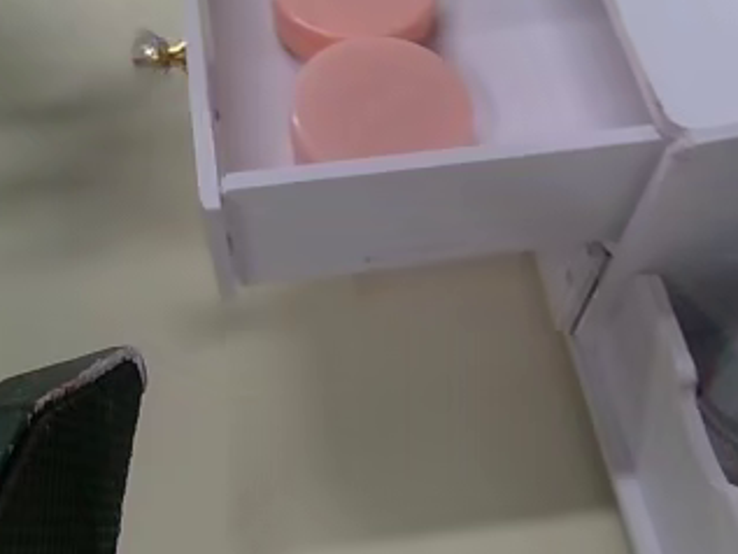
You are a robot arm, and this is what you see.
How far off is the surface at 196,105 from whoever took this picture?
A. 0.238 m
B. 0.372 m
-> A. 0.238 m
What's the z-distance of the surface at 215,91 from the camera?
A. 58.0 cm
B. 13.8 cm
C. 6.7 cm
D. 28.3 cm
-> D. 28.3 cm
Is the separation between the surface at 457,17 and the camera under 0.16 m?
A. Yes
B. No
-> B. No
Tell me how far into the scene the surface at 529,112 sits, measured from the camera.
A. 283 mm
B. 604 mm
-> A. 283 mm
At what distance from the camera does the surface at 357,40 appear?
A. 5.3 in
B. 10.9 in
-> B. 10.9 in
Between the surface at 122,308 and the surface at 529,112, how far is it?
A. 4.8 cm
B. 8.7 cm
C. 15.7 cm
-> C. 15.7 cm
